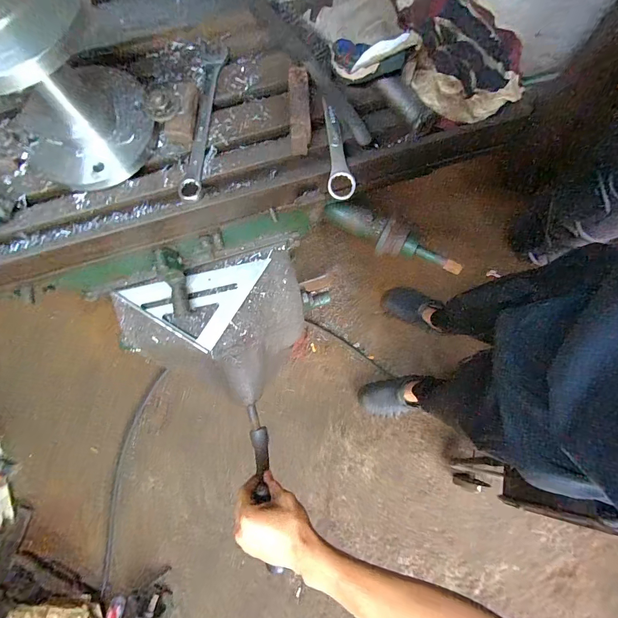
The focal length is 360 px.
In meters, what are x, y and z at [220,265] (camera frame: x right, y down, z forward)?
(-0.145, -0.071, 0.598)

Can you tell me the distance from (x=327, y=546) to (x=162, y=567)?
113.2cm

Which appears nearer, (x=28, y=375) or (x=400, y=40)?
(x=400, y=40)

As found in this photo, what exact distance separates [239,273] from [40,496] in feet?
4.36

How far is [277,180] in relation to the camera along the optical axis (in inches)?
17.84

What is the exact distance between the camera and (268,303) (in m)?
0.59

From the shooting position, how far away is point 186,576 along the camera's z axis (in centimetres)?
123.2

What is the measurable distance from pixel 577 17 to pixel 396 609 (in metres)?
1.87

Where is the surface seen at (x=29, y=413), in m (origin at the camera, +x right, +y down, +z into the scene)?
(-1.049, 0.394, 1.367)

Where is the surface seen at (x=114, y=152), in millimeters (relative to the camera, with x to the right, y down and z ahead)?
(-233, -187, 434)

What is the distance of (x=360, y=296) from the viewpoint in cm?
141.3

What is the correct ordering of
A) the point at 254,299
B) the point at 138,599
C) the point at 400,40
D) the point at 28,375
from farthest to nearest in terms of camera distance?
the point at 28,375 > the point at 138,599 > the point at 254,299 > the point at 400,40

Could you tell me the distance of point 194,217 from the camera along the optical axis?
0.46 m

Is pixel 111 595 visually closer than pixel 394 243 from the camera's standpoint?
No

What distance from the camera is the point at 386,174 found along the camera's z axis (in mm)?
514

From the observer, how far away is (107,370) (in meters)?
1.51

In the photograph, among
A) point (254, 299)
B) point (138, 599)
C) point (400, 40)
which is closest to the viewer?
point (400, 40)

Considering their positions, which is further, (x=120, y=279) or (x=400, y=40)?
(x=120, y=279)

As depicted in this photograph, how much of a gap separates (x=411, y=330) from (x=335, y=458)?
1.811 ft

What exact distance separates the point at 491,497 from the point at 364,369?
0.61 m

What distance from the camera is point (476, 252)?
4.365 feet

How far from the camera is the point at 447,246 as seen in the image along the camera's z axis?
1.36m

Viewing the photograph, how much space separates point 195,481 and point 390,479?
71.9 cm
